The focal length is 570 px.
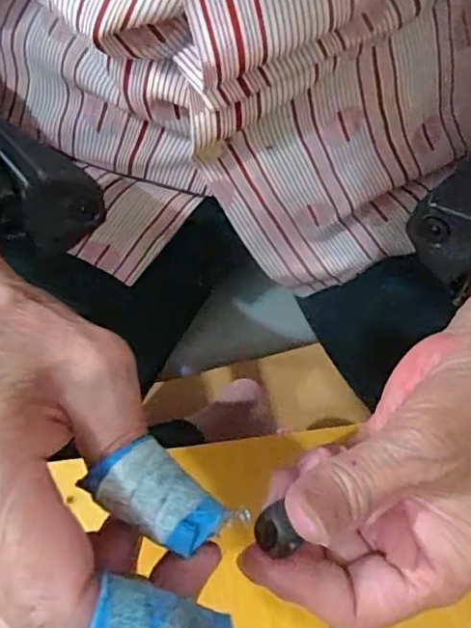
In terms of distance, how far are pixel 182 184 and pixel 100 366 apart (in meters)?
0.170

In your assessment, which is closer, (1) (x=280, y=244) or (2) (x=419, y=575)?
(2) (x=419, y=575)

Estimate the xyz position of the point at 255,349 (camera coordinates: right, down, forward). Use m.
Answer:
(0.015, 0.027, 0.429)

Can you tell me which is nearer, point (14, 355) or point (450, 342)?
point (14, 355)

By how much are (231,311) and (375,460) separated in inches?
9.90

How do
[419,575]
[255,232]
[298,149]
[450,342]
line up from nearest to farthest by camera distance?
[419,575], [450,342], [298,149], [255,232]

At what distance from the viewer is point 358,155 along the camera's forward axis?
28.9cm

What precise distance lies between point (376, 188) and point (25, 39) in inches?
7.51

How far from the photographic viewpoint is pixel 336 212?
306mm

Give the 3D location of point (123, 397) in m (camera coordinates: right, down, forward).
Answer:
(-0.033, 0.024, 0.165)

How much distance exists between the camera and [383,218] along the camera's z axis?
12.83 inches

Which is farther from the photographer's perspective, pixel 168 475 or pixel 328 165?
pixel 328 165

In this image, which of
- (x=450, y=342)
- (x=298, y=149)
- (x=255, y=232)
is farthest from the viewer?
(x=255, y=232)

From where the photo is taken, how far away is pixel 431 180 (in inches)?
12.53

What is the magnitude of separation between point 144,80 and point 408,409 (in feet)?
0.562

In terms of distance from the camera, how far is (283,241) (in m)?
0.328

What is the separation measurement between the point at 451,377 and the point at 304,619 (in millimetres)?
134

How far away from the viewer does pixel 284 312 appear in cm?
41.4

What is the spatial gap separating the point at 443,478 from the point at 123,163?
0.226m

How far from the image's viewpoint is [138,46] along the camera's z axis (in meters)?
0.225

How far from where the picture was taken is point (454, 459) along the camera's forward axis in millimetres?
169

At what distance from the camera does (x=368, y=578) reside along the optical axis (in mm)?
182

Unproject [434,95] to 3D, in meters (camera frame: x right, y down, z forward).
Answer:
(0.102, -0.111, 0.287)
